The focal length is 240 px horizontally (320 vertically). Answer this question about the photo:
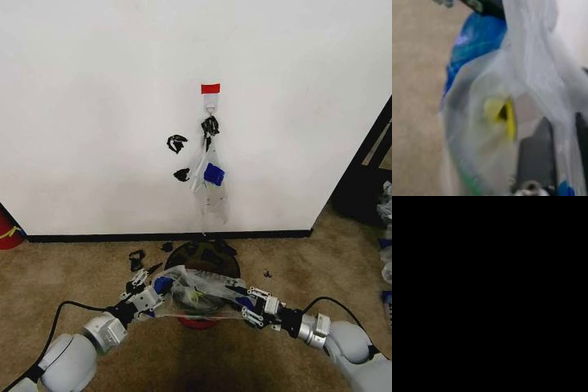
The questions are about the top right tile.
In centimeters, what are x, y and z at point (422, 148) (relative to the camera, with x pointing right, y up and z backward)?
(-16.1, -9.4, -62.6)

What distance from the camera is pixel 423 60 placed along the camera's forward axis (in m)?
1.06

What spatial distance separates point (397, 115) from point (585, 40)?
0.54 meters

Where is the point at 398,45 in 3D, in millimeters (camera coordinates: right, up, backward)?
(-381, 164, -1152)

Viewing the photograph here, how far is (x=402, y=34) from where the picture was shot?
1263mm

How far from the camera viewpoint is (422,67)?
3.299 ft

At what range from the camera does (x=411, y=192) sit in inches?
20.33

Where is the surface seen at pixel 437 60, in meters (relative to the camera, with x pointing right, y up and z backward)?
(-0.206, 0.112, -1.070)

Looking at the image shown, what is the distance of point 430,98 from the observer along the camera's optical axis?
2.707 feet

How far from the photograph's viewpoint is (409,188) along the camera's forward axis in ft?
1.72

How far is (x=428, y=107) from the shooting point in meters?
0.78

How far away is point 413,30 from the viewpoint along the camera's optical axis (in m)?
1.34

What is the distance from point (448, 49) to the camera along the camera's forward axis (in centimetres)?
119.6
